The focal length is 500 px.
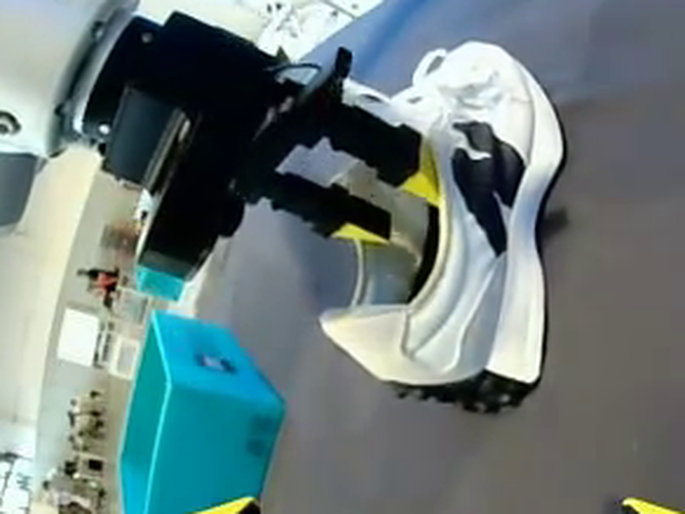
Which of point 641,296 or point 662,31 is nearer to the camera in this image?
point 641,296

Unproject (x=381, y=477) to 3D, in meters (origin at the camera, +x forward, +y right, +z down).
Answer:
(0.364, 0.026, 0.173)

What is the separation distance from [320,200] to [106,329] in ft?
26.159

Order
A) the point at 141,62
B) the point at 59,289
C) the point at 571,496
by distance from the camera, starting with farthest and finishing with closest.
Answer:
the point at 59,289
the point at 571,496
the point at 141,62

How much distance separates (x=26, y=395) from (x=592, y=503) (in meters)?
8.813

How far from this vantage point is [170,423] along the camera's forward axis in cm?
49.6

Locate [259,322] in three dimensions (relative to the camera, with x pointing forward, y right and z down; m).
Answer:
(0.721, -0.124, 0.094)

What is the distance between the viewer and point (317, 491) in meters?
0.439

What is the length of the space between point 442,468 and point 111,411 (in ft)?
27.295

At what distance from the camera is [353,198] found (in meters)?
0.300

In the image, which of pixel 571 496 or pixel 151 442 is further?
pixel 151 442

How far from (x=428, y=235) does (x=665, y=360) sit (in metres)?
0.160

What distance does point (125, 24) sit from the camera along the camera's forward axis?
0.629 ft

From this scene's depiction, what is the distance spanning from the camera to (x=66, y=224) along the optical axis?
22.356 feet

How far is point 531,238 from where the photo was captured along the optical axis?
0.297m

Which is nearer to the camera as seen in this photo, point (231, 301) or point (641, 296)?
point (641, 296)

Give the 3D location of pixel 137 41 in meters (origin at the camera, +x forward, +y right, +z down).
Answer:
(0.194, -0.095, -0.097)

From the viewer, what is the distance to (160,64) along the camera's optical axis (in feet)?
0.638

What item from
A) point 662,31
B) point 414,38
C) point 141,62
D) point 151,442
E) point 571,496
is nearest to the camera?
point 141,62

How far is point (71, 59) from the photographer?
6.68 inches

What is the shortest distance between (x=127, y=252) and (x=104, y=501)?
4117mm

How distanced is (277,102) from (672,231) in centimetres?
21.2

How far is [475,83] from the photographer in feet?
1.077
